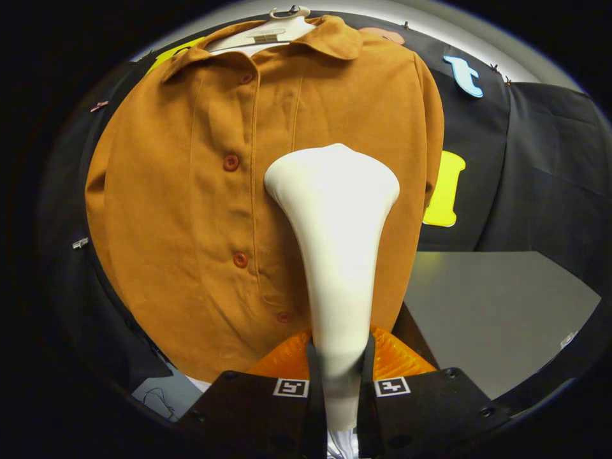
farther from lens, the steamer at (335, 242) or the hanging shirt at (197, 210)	hanging shirt
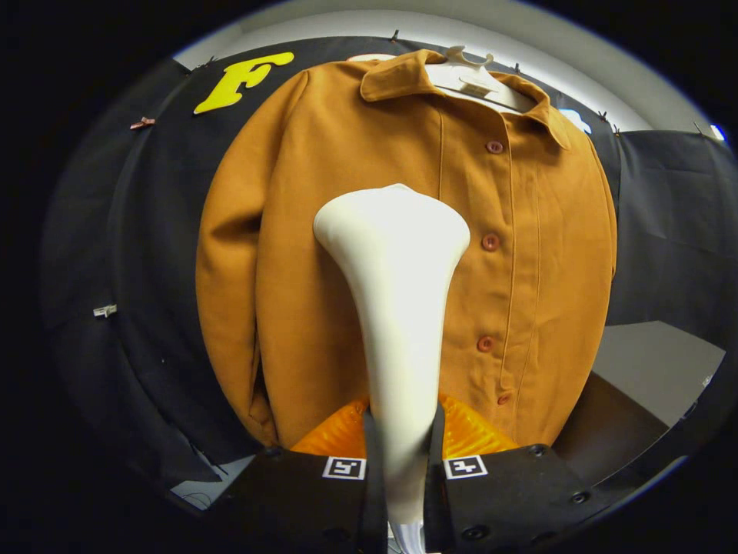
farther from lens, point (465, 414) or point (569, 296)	point (569, 296)
